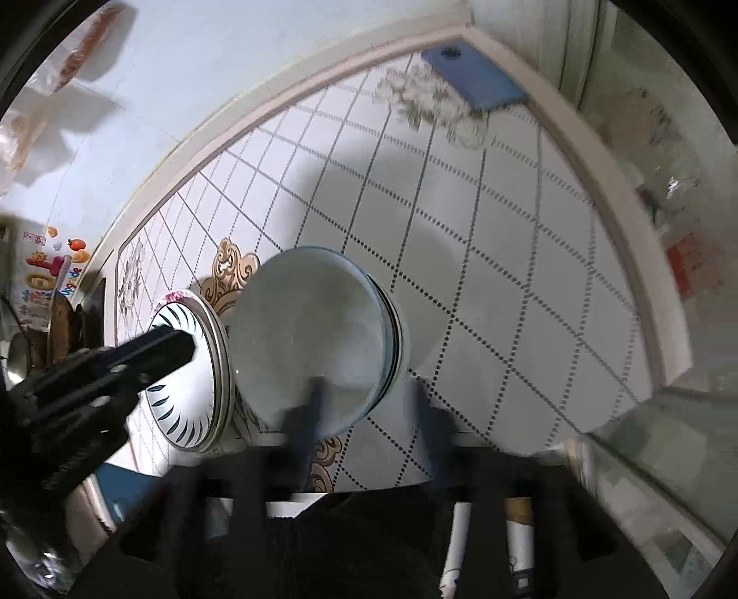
Who's closer to the camera, the surface at x=152, y=295 or the surface at x=175, y=325?
1) the surface at x=175, y=325 2) the surface at x=152, y=295
Answer:
1)
Is the surface at x=520, y=480 nearer the camera than the surface at x=409, y=470, or is it the reverse?
1) the surface at x=409, y=470 2) the surface at x=520, y=480
Answer:
2)
From where the camera sits, does the surface at x=266, y=281 lie nearer than the surface at x=404, y=409?
1) Yes 2) No
Answer:
1)
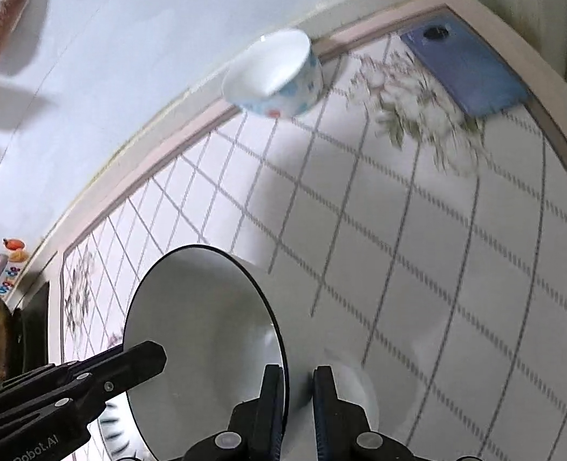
Who's closer to the camera, the surface at x=423, y=135 or the surface at x=151, y=329?
1) the surface at x=423, y=135 2) the surface at x=151, y=329
Answer:
2)
Is the surface at x=397, y=119 nearer the camera than the surface at x=405, y=297, or is it the reverse?
1) the surface at x=397, y=119 2) the surface at x=405, y=297
Answer:
2)
From where the camera sits, does the surface at x=417, y=391 lie nearer than the surface at x=365, y=302?
1) Yes 2) No
Answer:
1)
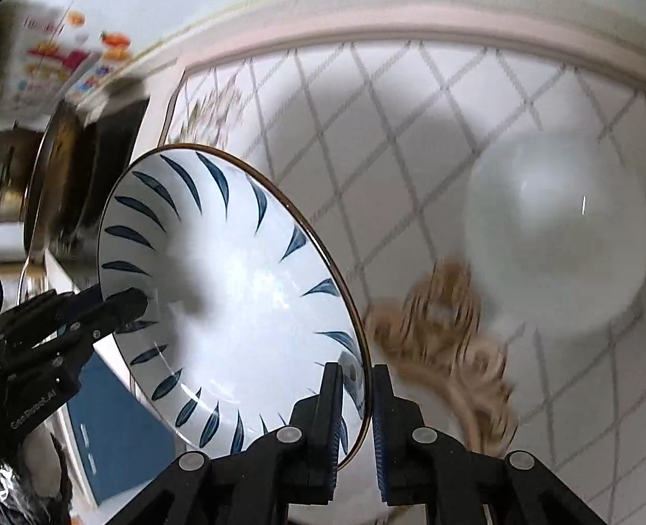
Who's closer to the camera, the surface at x=302, y=105 or the surface at x=587, y=360?
1) the surface at x=587, y=360 2) the surface at x=302, y=105
Answer:
1)
Is the surface at x=380, y=28 nearer the camera than the surface at x=464, y=310, or is it the reverse?
1) the surface at x=464, y=310 2) the surface at x=380, y=28
Answer:
1)
From where the camera sits, does the surface at x=444, y=300 lie nearer than the surface at x=118, y=237?
1) No 2) Yes
Answer:
1)
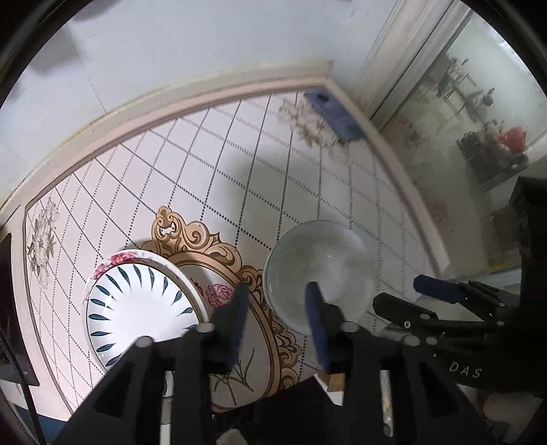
Who's closer to the camera, the surface at x=226, y=172 or the surface at x=309, y=373?
1) the surface at x=309, y=373 2) the surface at x=226, y=172
Answer:
1)
Is the surface at x=374, y=204 nearer the camera than the surface at x=349, y=98, or is it the reverse?
1) the surface at x=349, y=98 2) the surface at x=374, y=204
Answer:
2)
From where the camera sits, does the surface at x=450, y=171 lie nearer than the surface at x=112, y=350?
1) No 2) Yes
Answer:
1)
